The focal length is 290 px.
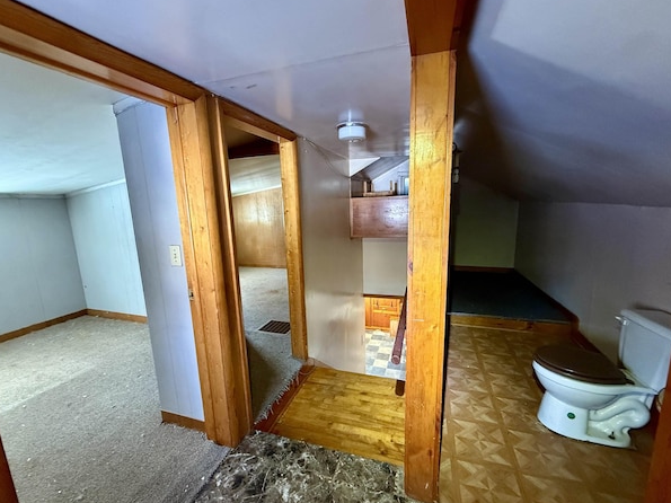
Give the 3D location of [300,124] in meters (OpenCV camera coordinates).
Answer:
(-0.25, -0.90, 2.04)

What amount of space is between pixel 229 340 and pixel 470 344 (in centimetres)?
225

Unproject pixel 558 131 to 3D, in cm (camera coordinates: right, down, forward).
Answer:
(112, -60, 146)

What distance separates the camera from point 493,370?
2.34 metres

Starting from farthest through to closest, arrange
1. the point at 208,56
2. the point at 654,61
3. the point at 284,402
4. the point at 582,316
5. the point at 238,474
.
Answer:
the point at 582,316 → the point at 284,402 → the point at 238,474 → the point at 208,56 → the point at 654,61

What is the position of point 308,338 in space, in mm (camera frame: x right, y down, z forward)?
(-248, 787, 2586)

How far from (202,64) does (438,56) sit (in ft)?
2.95

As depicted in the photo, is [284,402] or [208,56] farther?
[284,402]

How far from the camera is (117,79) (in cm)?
110

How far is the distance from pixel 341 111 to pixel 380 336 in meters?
5.72

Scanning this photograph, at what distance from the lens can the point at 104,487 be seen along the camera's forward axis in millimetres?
1402

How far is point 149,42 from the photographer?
3.23 feet

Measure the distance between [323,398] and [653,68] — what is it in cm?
224

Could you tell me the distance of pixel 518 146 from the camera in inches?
79.5

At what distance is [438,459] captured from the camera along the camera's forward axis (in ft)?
4.21

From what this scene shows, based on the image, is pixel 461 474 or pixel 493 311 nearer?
pixel 461 474

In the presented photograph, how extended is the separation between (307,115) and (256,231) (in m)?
5.45

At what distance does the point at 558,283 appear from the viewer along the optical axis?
318 centimetres

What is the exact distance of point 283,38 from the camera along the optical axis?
966 mm

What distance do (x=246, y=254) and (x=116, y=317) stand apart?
3.50m

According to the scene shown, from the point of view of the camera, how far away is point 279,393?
2.09 meters

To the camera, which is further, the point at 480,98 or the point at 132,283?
the point at 132,283

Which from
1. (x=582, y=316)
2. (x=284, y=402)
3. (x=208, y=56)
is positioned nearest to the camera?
(x=208, y=56)
